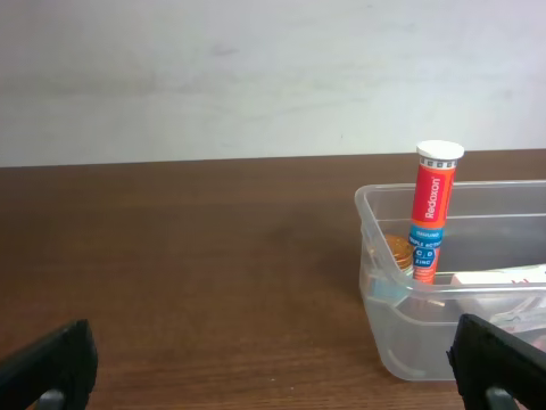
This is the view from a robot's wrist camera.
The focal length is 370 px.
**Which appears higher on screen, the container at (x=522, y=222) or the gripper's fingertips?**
the container at (x=522, y=222)

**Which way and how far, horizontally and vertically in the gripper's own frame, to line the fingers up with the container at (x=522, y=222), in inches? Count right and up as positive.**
(8.6, -3.3)

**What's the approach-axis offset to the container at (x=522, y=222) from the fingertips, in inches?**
8.5

